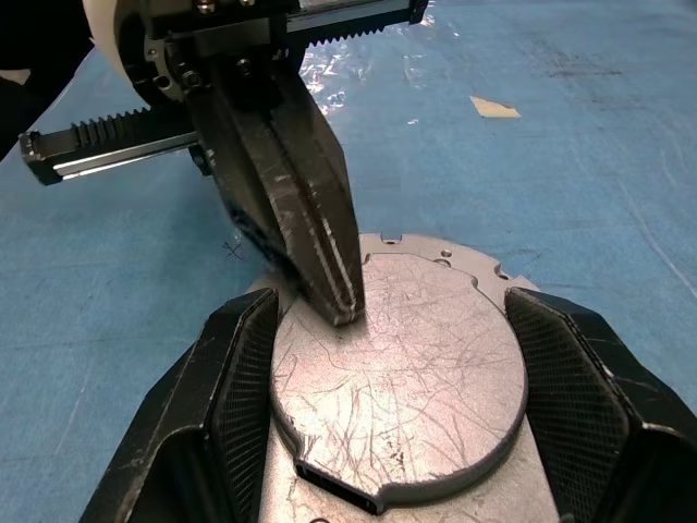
<question>Has the point at (602,389) got more than 10 centimetres of space between it and the camera? True or false?</question>
<answer>False</answer>
<question>From where this photo was taken, how far away is the point at (236,319)? Roughly is fine. Don't use digits.</question>
<answer>Eight centimetres</answer>
<question>Report the depth value at the point at (209,488). Roughly is fine. Don't use digits.</question>
<answer>Six centimetres</answer>
<question>How far into the scene is the point at (412,73), counting from the camera? Roughly is fine. Don't use digits.</question>
<answer>Thirty centimetres</answer>
<question>what depth is the point at (222,436) at
Roughly is fine. Don't use digits.</question>
<answer>Six centimetres</answer>
<question>Which is at a greater distance from the camera, the point at (416,253) or the point at (487,159)?</question>
<answer>The point at (487,159)</answer>
